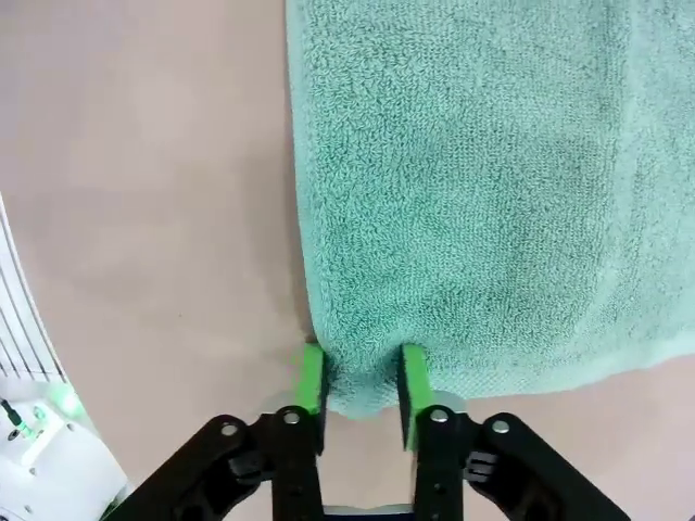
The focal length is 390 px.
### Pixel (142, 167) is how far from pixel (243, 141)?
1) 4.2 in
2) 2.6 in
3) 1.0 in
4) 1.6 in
4) 1.6 in

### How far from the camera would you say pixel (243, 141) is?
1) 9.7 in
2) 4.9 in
2) 4.9 in

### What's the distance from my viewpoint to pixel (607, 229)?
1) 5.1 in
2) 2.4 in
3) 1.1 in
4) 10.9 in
1) 5.1 in

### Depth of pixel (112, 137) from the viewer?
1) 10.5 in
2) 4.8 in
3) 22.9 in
2) 4.8 in

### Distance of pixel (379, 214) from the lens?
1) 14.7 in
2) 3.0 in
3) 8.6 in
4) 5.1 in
4) 5.1 in

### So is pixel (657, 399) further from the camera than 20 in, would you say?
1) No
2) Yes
1) No

